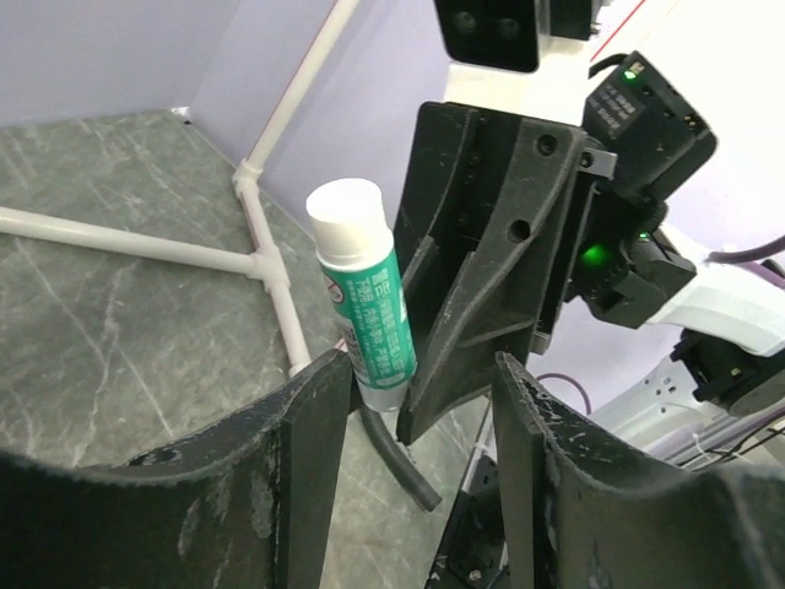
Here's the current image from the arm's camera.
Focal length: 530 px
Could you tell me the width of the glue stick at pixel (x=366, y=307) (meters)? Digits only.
0.018

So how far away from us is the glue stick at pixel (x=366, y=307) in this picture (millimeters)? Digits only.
135

